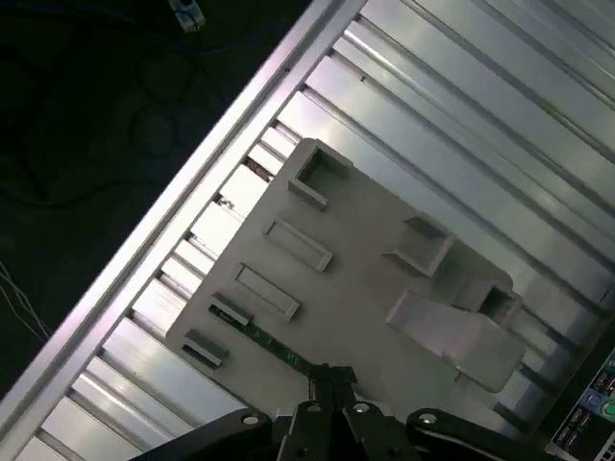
Does the gap between the lens and the grey tray @ (365, 288) exceed 60cm? Yes or no?
Answer:
no
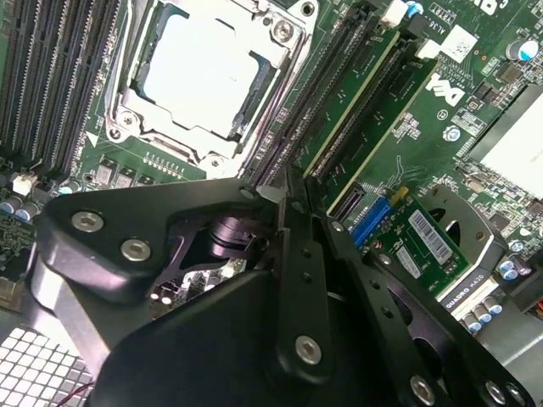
Does the gap between the lens and the graphics card @ (441, 254) exceed 7cm? Yes or no?
Answer:
yes
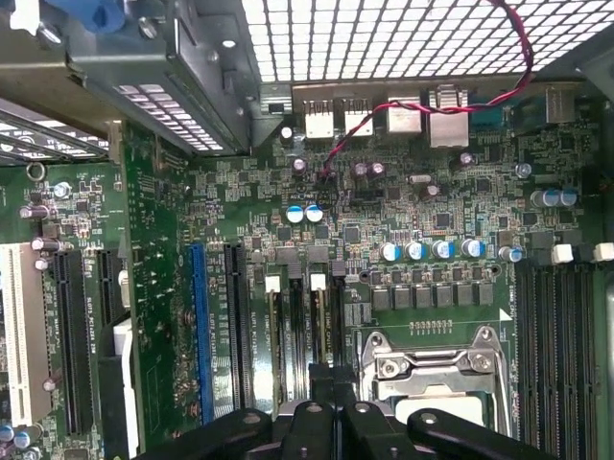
Does the gap between the lens and the spot at pixel (576, 172) exceed 10cm? Yes or no?
Answer:
yes
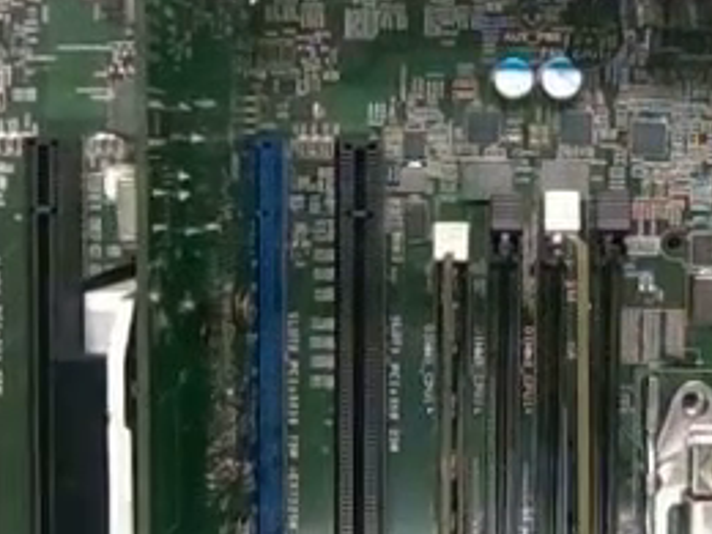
Does the gap between the lens and the spot at pixel (436, 209) exceed 9cm? Yes or no?
Answer:
yes
